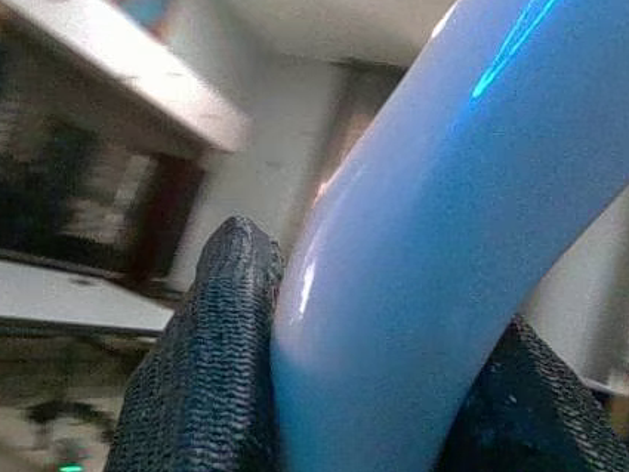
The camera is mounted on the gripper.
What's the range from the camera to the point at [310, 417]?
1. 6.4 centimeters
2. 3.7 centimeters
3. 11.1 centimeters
1
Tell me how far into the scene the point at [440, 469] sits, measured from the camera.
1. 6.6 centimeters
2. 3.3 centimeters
1
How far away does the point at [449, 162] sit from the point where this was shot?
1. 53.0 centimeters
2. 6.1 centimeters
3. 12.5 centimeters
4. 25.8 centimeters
2
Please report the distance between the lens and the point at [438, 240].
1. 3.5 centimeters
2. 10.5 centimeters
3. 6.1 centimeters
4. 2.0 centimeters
3
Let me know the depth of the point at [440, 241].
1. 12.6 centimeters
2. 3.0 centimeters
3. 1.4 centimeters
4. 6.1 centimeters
4
